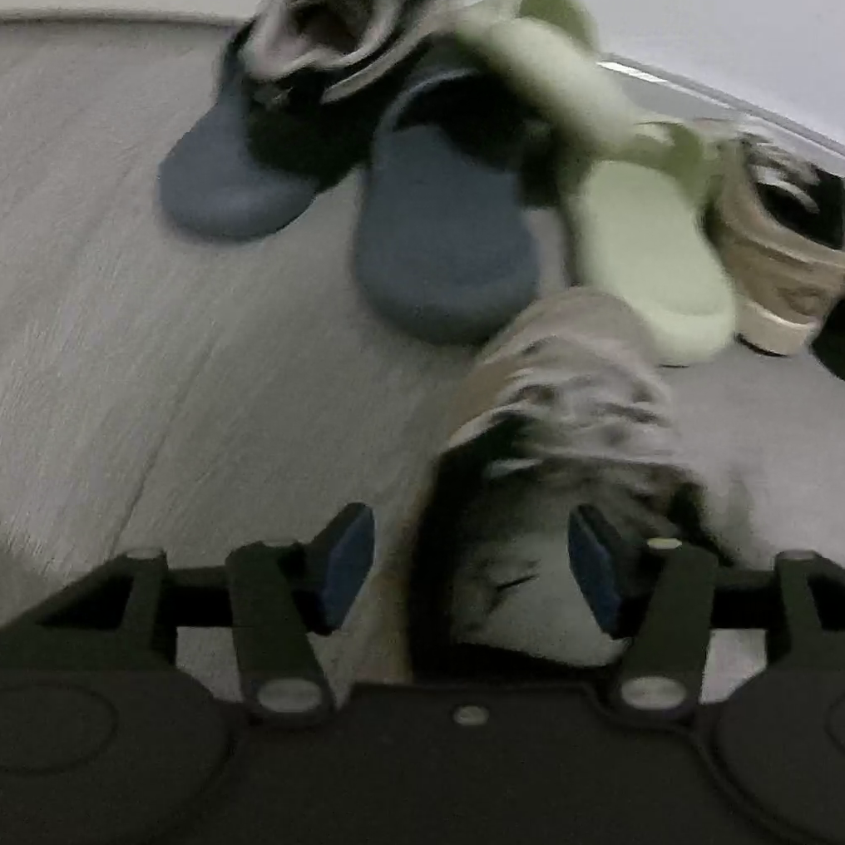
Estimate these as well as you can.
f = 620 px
If a person described the pale green slide at (x=635, y=175) as being to the left of the grey-blue slide at (x=446, y=264) here, did they get it right?
a: no
b: yes
Answer:
a
If this image were projected onto a thin screen and watched from in front of the screen, would the grey-blue slide at (x=446, y=264) appear to the left or right of the pale green slide at (x=635, y=175)?
a: right
b: left
Answer:
b
Swinging the camera right or left would put the beige sneaker at (x=788, y=223) farther from the centre of view. Which is it?
a: right
b: left
Answer:
b
